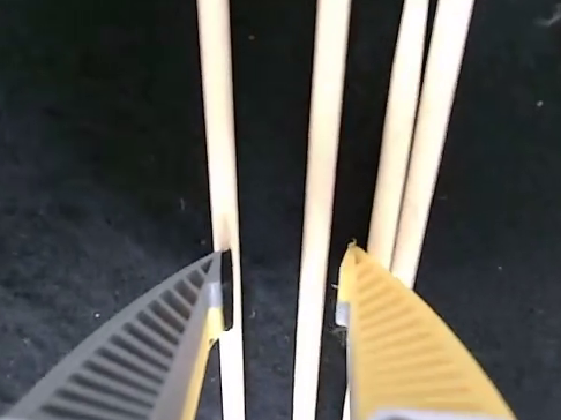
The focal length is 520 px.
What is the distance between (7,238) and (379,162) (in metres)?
0.090

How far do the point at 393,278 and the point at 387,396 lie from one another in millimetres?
34

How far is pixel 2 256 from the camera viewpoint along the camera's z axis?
0.126 m

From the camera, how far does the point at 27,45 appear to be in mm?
104

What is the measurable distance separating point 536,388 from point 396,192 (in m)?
0.074

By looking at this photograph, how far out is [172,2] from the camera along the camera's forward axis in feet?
0.332

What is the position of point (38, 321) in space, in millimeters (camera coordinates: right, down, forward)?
(-63, 29, 135)

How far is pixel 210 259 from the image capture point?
0.393ft

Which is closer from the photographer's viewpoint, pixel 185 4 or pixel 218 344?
pixel 185 4

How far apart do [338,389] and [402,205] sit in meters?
0.058

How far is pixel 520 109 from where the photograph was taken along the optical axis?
0.370 feet

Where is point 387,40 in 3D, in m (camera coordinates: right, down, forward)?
(0.022, -0.034, 0.106)

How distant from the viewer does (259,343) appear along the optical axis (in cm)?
14.0

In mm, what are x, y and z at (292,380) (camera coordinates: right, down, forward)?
(3, 47, 146)

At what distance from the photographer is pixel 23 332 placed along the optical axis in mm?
137

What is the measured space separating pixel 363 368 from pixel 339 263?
0.137 feet

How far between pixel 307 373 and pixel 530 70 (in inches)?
3.66

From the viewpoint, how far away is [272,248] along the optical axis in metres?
0.127

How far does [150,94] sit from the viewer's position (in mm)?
109
